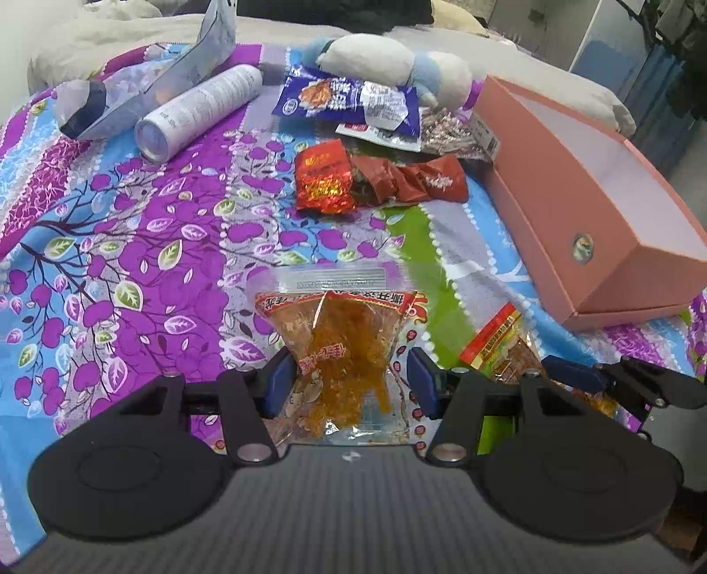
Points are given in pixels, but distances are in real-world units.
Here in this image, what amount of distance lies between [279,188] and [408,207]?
0.405 ft

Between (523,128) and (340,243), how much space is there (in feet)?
0.76

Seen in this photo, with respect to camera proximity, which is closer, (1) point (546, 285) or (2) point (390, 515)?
(2) point (390, 515)

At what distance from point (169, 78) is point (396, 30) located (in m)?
0.65

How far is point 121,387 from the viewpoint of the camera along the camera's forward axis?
0.16 meters

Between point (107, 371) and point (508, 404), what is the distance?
216 mm

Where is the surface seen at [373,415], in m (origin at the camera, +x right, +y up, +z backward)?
(0.009, -0.064, -0.143)

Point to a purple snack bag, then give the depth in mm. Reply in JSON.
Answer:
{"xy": [349, 102], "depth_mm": 359}

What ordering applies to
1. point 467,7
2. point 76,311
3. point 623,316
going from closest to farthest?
point 76,311 → point 623,316 → point 467,7

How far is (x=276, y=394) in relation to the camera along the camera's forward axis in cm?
10.1

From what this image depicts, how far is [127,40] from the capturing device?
409 mm

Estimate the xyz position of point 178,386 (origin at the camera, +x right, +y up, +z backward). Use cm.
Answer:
(-5.1, -3.1, -8.3)

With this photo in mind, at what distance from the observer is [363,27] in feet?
1.90

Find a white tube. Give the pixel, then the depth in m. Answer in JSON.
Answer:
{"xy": [199, 111], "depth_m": 0.303}

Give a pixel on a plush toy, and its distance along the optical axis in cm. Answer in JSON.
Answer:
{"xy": [389, 62], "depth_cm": 37.8}

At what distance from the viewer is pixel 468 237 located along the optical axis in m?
0.30

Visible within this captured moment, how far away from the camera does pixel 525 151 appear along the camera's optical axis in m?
0.29

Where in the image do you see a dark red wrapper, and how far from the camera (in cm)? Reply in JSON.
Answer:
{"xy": [420, 181], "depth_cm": 31.9}

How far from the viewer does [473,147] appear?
0.35 meters

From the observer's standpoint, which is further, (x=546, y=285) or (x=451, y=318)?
(x=546, y=285)

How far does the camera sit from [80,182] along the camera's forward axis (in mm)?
243
